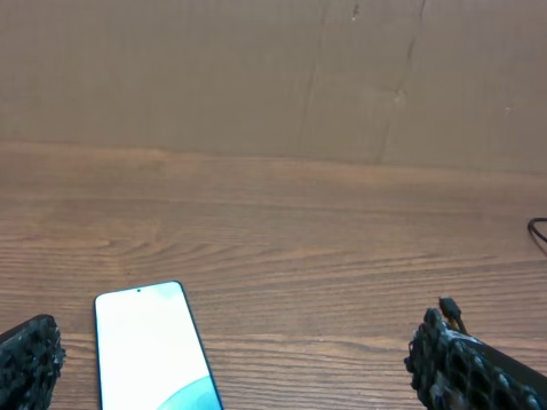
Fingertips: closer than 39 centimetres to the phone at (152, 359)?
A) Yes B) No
A
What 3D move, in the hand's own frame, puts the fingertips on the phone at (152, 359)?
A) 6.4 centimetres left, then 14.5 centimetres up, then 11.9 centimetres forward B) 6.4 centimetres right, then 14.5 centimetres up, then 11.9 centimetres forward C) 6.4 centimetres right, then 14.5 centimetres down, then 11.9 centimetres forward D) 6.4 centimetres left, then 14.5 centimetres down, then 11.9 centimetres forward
D
